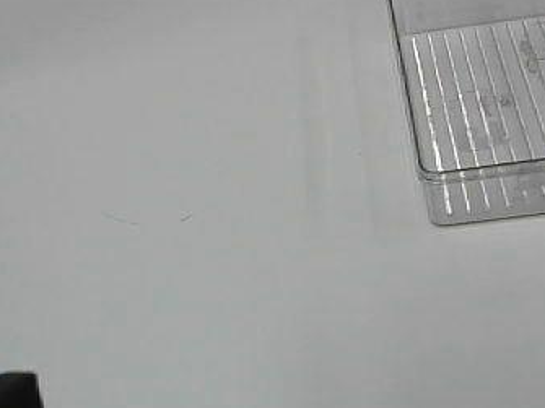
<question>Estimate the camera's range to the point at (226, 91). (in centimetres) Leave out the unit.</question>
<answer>54.8</answer>
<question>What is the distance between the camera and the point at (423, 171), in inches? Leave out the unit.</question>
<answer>16.3</answer>
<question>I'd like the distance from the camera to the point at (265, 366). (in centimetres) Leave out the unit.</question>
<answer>40.4</answer>
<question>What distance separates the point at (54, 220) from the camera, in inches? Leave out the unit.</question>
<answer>19.5</answer>
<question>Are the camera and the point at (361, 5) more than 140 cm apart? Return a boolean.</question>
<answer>False</answer>
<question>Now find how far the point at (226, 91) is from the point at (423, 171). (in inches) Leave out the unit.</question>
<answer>7.2</answer>
